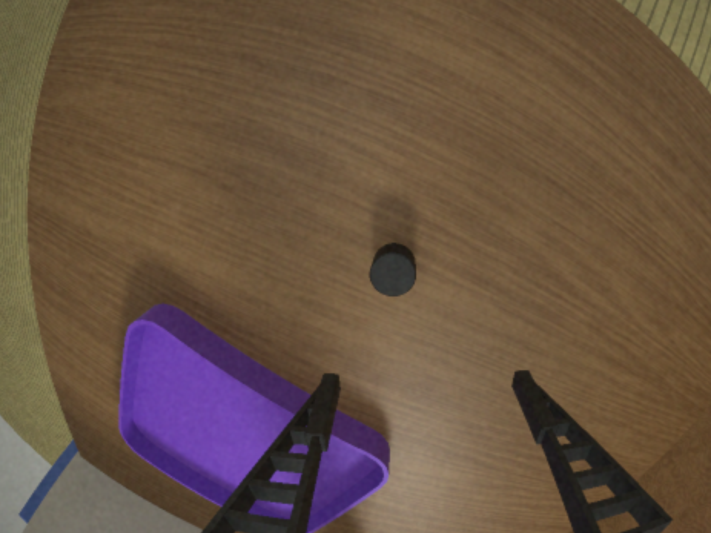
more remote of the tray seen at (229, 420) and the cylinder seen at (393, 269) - The tray.
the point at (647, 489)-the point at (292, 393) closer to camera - The point at (292, 393).
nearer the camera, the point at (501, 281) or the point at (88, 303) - The point at (501, 281).
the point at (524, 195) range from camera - 17.7 centimeters.
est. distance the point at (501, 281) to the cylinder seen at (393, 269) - 7.2 centimeters.
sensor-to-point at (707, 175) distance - 14.0 centimeters.
